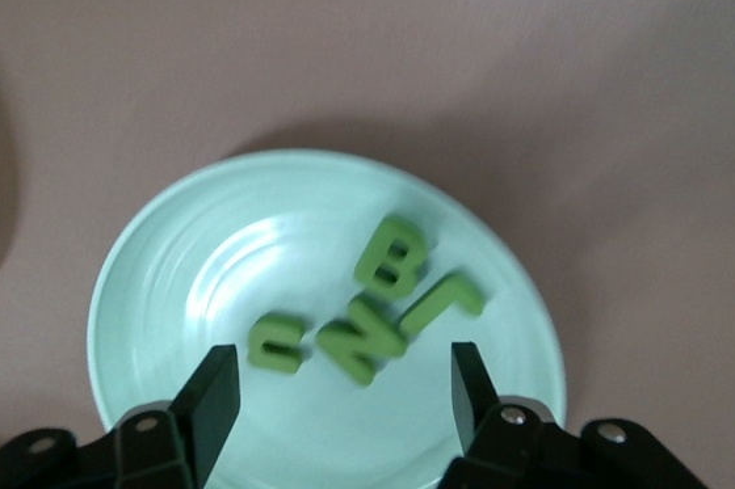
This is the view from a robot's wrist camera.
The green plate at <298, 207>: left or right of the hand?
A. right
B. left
B. left
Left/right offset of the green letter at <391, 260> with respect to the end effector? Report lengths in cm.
right by 1.7 cm
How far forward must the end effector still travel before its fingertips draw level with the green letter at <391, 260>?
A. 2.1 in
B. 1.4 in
A. 2.1 in
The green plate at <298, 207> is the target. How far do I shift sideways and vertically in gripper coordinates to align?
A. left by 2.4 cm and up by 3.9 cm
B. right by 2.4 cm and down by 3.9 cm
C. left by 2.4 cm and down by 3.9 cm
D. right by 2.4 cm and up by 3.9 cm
A. left by 2.4 cm and up by 3.9 cm
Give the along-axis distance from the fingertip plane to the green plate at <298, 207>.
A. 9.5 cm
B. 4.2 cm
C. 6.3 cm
C. 6.3 cm
